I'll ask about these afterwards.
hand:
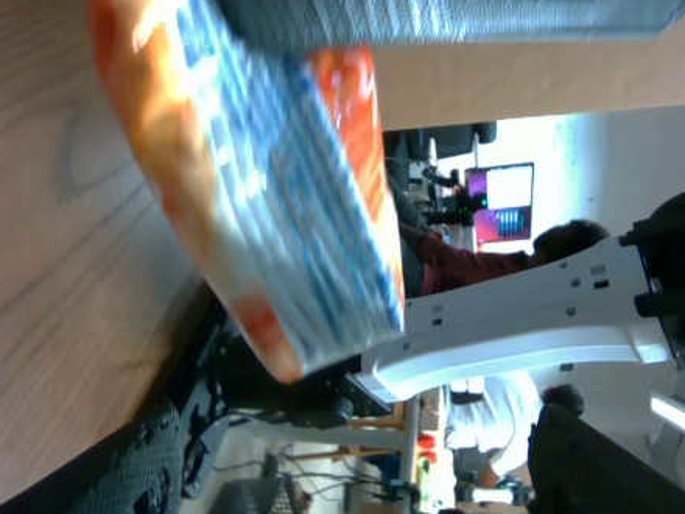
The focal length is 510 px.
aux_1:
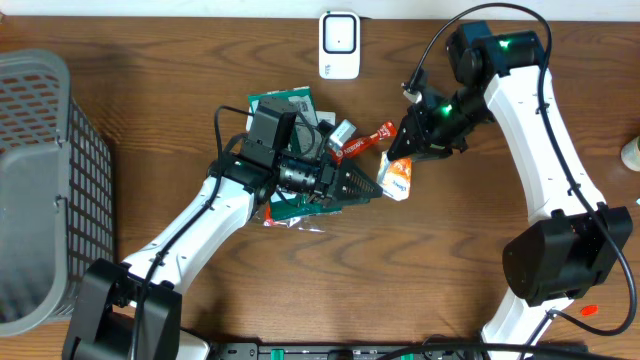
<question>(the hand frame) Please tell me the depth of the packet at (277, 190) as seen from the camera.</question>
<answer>7.8 cm</answer>
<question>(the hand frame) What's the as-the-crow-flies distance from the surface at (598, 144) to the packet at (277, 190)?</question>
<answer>247.4 cm</answer>
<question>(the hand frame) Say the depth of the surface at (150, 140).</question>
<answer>7.1 cm</answer>
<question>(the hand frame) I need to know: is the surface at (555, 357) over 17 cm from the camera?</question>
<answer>yep</answer>
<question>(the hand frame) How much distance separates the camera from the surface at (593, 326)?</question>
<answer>27.1 cm</answer>
